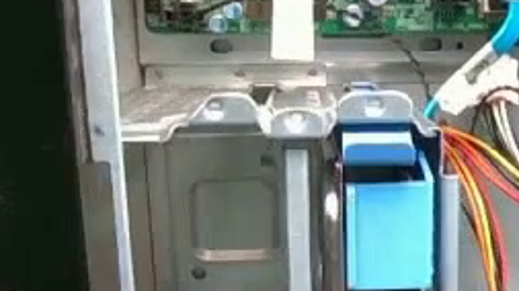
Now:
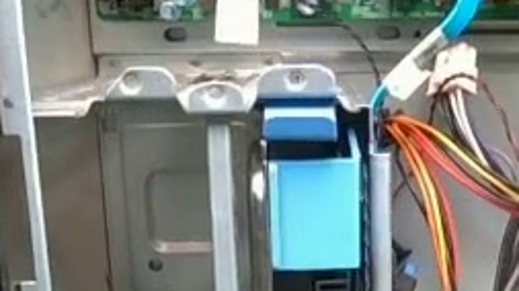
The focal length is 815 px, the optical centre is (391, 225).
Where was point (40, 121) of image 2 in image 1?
[126, 147]
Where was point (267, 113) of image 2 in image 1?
[346, 138]
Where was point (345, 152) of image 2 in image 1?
[417, 175]
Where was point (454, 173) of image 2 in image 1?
[502, 185]
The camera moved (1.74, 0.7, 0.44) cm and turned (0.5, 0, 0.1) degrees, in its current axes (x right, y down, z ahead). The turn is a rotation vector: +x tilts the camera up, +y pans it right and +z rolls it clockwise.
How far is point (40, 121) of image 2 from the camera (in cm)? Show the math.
In image 1: (126, 147)
Lens distortion: small
With the camera's turn undone = (126, 147) rotated by (-0.5, 0, -0.1) degrees = (126, 155)
Shift in x = 126 - 40 = 86 px
Pixels from centre = 126 - 391 = -265 px
Depth = (focal length · move right - pixels from centre · move ahead) / shift = (815 · 1.74 - (-265) · 0.44) / 86 = (1418.1 - (-116.6)) / 86 = 1534.7 / 86 = 17.8 cm
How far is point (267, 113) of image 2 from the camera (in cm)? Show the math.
In image 1: (346, 138)
Lens distortion: small
With the camera's turn undone = (346, 138) rotated by (-0.5, 0, -0.1) degrees = (346, 145)
Shift in x = 346 - 267 = 79 px
Pixels from centre = 346 - 391 = -45 px
Depth = (focal length · move right - pixels from centre · move ahead) / shift = (815 · 1.74 - (-45) · 0.44) / 79 = (1418.1 - (-19.8)) / 79 = 1437.9 / 79 = 18.2 cm
